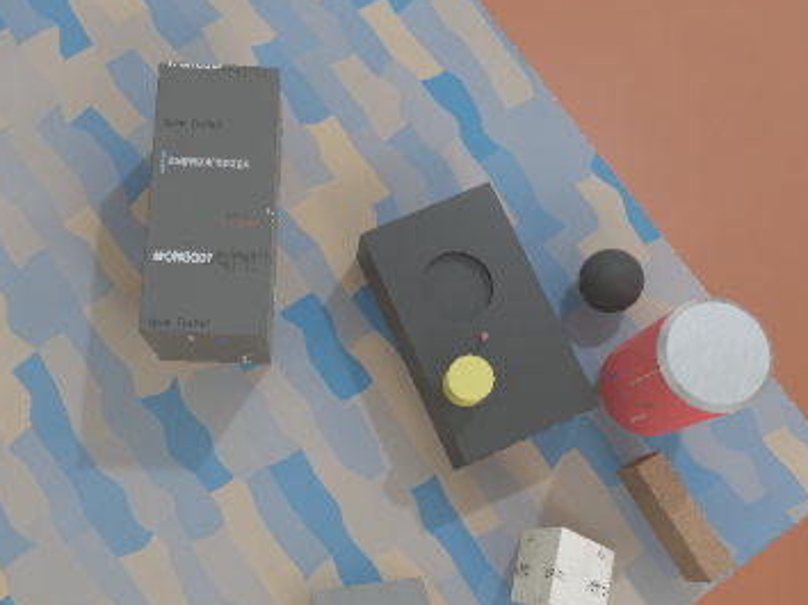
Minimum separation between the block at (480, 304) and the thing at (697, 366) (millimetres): 18
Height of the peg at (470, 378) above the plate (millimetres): 24
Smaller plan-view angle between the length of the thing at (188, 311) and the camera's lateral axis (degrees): 89
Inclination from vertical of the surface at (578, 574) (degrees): 31
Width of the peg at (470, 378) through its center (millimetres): 27
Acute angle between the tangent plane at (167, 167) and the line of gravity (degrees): 90
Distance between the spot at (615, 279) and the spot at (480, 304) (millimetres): 90
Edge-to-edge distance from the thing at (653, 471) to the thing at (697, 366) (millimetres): 14
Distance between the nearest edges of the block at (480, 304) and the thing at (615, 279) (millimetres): 33
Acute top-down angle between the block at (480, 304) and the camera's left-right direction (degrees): 65
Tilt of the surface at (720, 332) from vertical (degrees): 90
